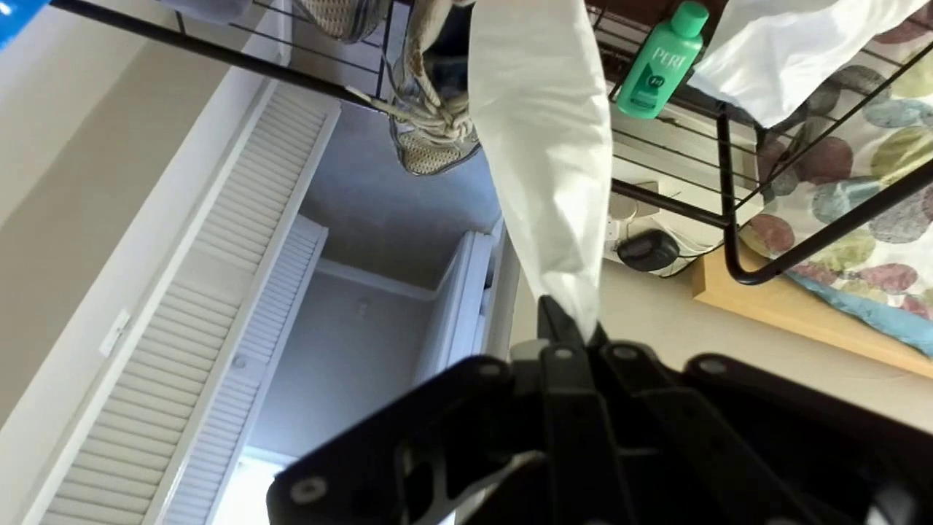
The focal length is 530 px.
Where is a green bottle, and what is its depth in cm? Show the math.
Location: (660, 67)
Edge pixels: (642, 45), (686, 74)
Size in the image = sqrt((686 - 642)**2 + (74 - 45)**2) = 53 px
True size ~ 4.2 cm
Depth = focal length * true size / size in the image = 530 * 4.2 / 53 = 42.0 cm
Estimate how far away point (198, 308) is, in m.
1.546
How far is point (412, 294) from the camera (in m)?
3.204
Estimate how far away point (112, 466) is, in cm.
134.7
